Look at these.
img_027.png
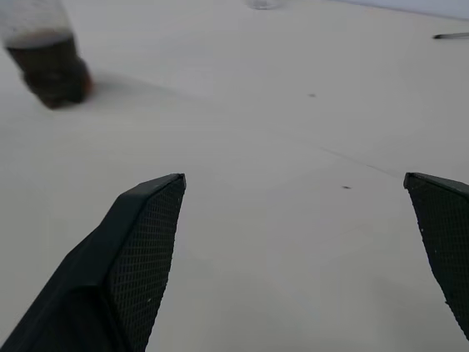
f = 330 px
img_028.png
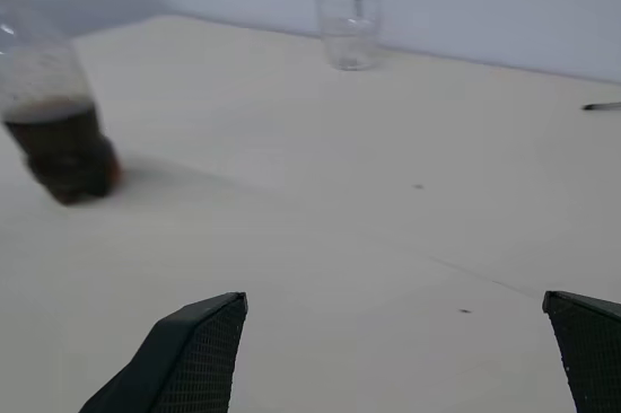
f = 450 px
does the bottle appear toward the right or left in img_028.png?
left
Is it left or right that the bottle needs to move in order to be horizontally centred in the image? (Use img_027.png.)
right
